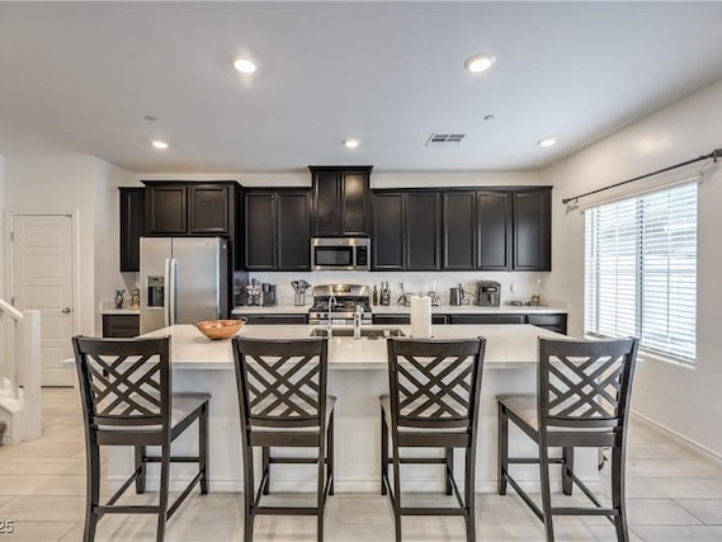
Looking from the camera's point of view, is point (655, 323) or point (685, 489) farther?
point (655, 323)

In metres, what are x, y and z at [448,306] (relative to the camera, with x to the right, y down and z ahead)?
(1.14, 0.47, 4.82)

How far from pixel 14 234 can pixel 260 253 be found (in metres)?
2.79

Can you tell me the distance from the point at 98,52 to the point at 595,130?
158 inches

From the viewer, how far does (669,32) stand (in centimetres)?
206

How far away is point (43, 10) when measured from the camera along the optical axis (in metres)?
1.76

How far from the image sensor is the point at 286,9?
1784mm

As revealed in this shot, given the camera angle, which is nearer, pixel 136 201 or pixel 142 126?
pixel 142 126

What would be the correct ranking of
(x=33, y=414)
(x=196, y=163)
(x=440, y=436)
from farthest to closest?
(x=196, y=163) → (x=33, y=414) → (x=440, y=436)

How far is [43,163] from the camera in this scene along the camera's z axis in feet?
13.3

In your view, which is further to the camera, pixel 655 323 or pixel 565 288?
pixel 565 288

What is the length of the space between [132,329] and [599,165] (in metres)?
5.45

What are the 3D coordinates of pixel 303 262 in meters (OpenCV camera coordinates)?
(-0.75, -0.11, 4.70)

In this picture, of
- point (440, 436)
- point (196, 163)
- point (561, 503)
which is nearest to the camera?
point (440, 436)

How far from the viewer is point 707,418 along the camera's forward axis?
107 inches

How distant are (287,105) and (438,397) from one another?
2.38 metres

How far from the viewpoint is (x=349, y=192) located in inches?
182

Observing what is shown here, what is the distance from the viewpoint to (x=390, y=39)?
2.03m

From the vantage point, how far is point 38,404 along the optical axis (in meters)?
2.93

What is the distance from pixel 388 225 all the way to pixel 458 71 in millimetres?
2491

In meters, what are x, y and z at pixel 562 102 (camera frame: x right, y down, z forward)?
(1.55, -1.30, 2.86)

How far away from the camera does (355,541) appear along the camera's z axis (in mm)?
1856

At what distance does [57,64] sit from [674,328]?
4833 mm
